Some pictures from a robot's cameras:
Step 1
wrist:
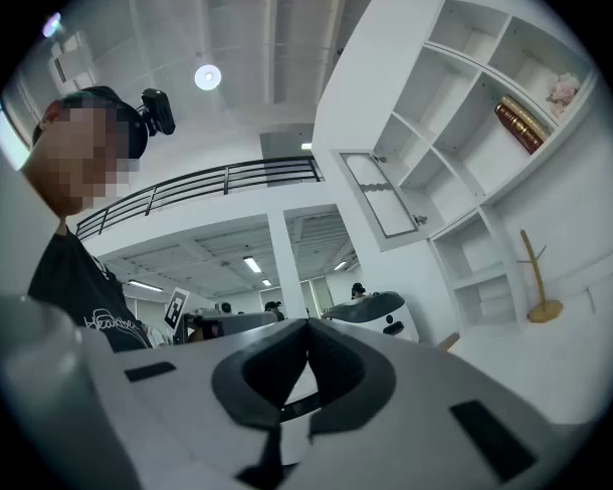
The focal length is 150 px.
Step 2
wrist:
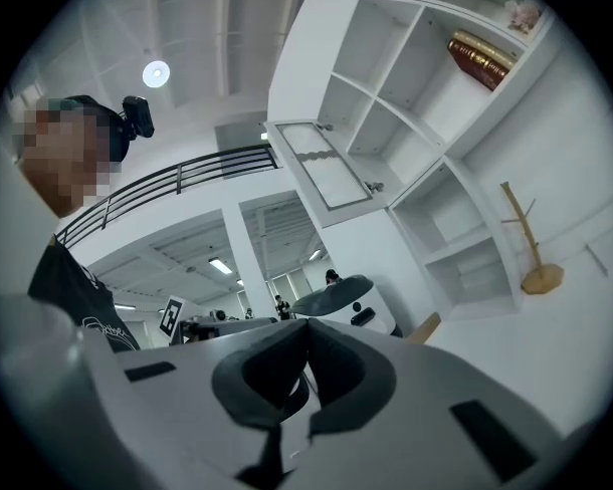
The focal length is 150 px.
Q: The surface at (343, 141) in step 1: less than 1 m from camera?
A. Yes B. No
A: B
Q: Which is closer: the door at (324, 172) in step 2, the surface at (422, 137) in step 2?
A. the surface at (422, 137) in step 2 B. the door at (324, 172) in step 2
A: A
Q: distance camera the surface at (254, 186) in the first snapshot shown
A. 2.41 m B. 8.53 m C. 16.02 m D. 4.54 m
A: A
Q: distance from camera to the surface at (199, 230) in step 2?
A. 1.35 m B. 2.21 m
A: B
